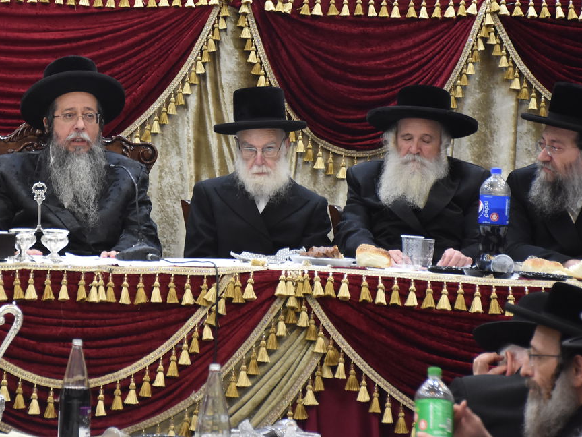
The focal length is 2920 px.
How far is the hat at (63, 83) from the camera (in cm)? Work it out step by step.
Opposite edges: (21, 99), (125, 99)
Actual size ≈ 33.9 cm
Size in pixels = 125 − 21 = 104 px
Depth = focal length × actual size / size in pixels = 2920 × 33.9 / 104 = 951.8 cm
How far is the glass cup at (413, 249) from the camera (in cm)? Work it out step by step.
Opposite edges: (412, 235), (412, 268)
Actual size ≈ 10.1 cm
Size in pixels = 268 − 235 = 33 px
Depth = focal length × actual size / size in pixels = 2920 × 10.1 / 33 = 893.7 cm
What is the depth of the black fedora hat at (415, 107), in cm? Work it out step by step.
Opposite edges: (367, 113), (478, 124)
Actual size ≈ 35.1 cm
Size in pixels = √((478 − 367)² + (124 − 113)²) = 112 px
Depth = focal length × actual size / size in pixels = 2920 × 35.1 / 112 = 915.1 cm
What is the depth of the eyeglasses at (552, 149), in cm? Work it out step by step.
Opposite edges: (536, 143), (563, 152)
Actual size ≈ 9.4 cm
Size in pixels = √((563 − 536)² + (152 − 143)²) = 28 px
Depth = focal length × actual size / size in pixels = 2920 × 9.4 / 28 = 980.3 cm
